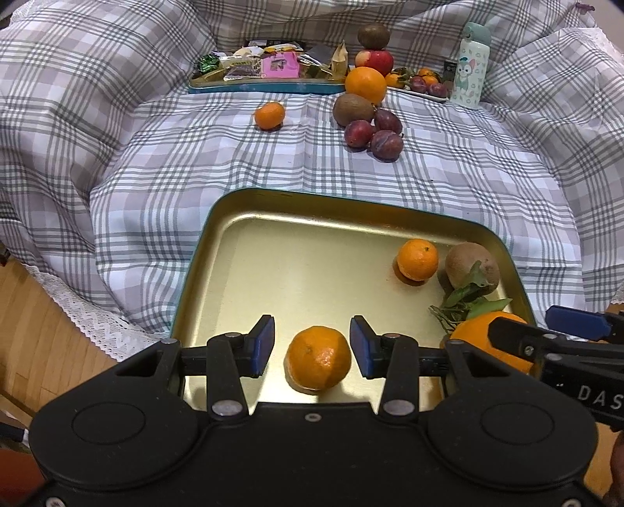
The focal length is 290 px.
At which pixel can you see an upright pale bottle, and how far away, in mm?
(470, 66), 429 mm

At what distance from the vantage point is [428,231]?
0.297 m

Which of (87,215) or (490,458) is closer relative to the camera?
(490,458)

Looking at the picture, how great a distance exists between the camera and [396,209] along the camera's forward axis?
28.0cm

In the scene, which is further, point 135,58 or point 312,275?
point 135,58

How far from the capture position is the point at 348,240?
0.285 metres

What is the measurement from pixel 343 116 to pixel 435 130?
165 millimetres

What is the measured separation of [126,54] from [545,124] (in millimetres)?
706

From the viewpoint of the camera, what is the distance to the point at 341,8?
0.424 metres

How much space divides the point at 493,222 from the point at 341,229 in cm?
18.5

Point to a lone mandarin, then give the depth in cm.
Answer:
(270, 115), 35.3 cm

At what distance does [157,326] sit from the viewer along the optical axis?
259 millimetres

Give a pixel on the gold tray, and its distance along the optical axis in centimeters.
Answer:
(242, 250), 26.4 centimeters

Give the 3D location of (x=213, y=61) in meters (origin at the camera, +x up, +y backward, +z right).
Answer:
(0.384, -0.462, -0.203)

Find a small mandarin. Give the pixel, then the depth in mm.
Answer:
(318,363), 153 mm

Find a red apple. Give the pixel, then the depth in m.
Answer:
(376, 61), 0.450 m

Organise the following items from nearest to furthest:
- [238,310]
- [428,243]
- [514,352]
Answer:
[514,352]
[238,310]
[428,243]

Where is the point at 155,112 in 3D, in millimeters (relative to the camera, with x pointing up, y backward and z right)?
(246, -407, -277)

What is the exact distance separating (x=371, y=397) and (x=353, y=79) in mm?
437

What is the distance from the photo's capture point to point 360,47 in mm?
528

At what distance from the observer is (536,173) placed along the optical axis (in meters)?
0.359

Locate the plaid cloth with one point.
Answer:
[195,156]

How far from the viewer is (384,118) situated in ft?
1.170
